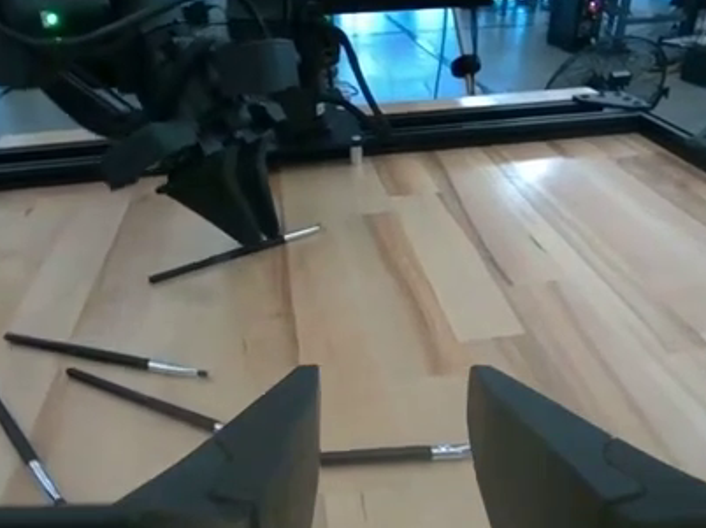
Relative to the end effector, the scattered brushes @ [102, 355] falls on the left.
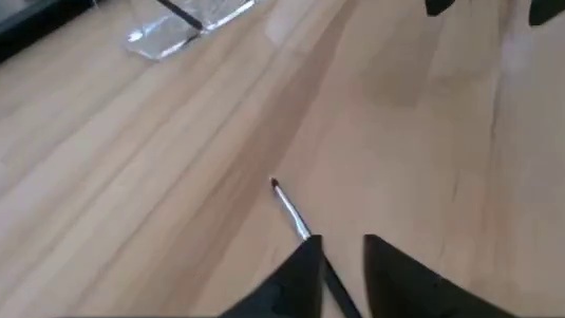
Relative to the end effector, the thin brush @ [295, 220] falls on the left.
